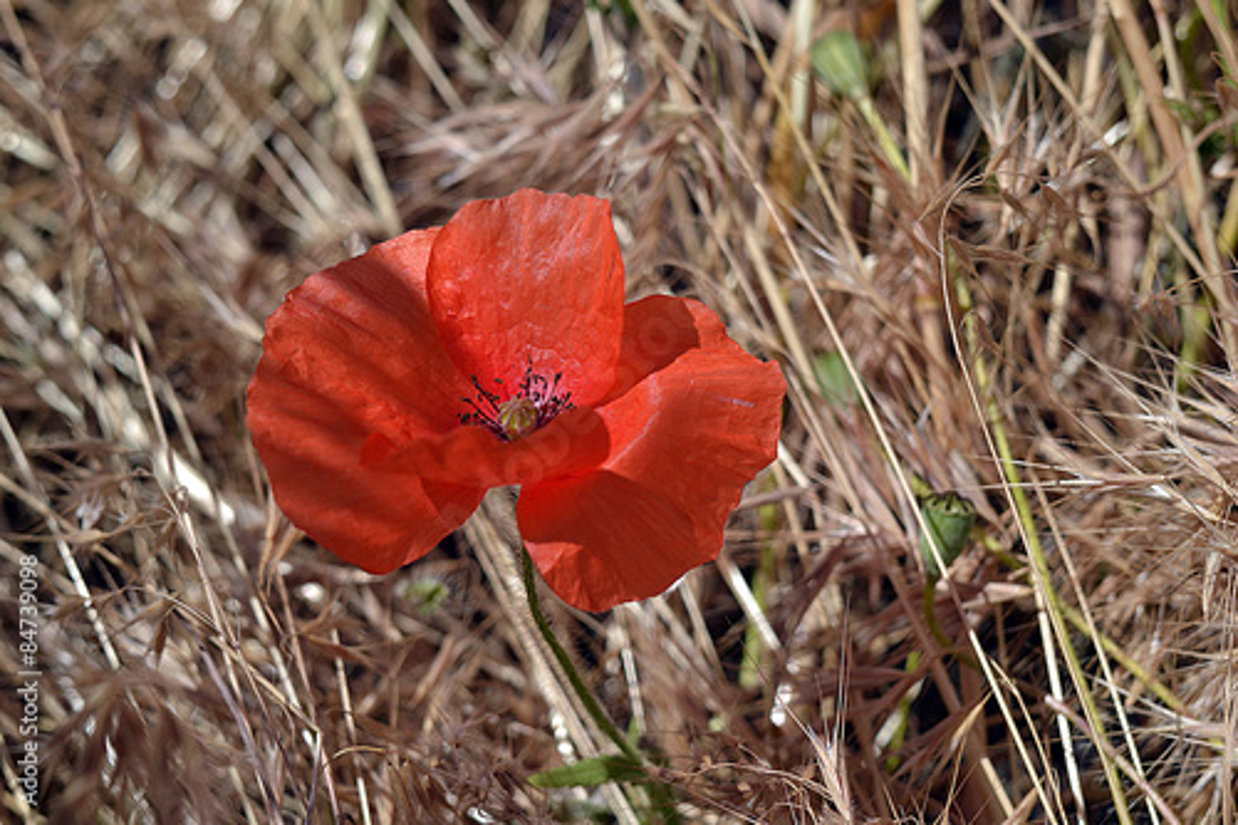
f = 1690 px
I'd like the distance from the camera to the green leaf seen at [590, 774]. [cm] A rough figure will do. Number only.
24
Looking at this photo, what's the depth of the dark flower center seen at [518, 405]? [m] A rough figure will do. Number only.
0.23
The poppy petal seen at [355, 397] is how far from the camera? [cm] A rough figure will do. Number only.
22
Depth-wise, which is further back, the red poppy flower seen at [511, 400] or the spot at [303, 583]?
spot at [303, 583]
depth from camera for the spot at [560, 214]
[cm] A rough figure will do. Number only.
23
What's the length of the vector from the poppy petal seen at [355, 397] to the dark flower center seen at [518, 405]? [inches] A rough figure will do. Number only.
1
